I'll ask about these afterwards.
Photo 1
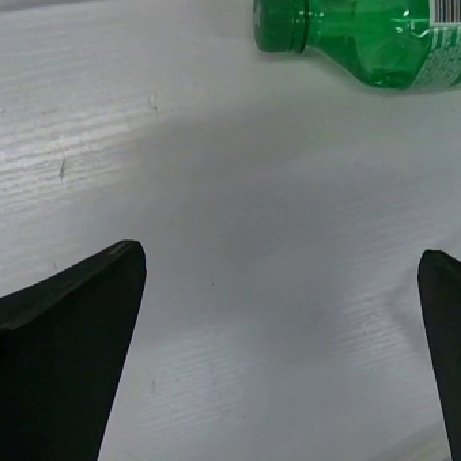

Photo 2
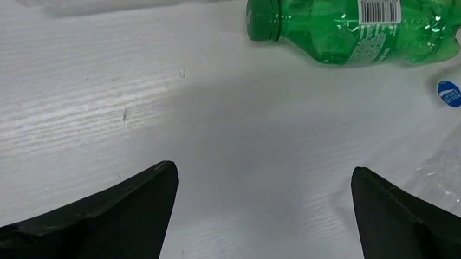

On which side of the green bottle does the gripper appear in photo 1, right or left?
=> left
